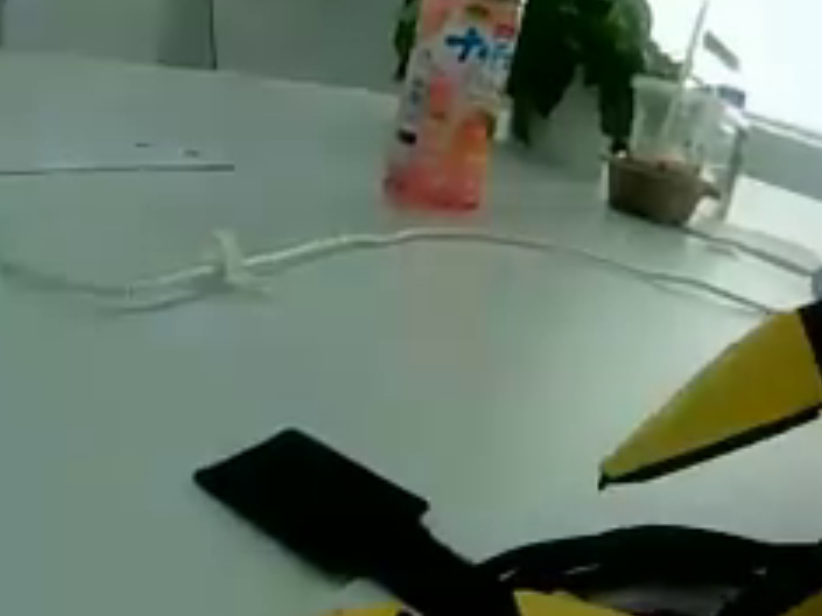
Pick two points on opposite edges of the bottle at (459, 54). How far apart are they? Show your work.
True size: about 5.9 cm
Endpoints: (414, 45), (510, 65)
Apparent size = sqrt((510 - 414)^2 + (65 - 45)^2) = 98 px
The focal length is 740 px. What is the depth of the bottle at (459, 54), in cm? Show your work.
Distance from the camera = focal length * true size / apparent size = 740 * 5.9 / 98 = 44.6 cm
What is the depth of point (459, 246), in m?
0.407
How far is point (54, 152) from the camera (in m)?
0.393
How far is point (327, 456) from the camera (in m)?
0.173
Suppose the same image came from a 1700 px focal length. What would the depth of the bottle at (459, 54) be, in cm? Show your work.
Distance from the camera = focal length * true size / apparent size = 1700 * 5.9 / 98 = 102.3 cm
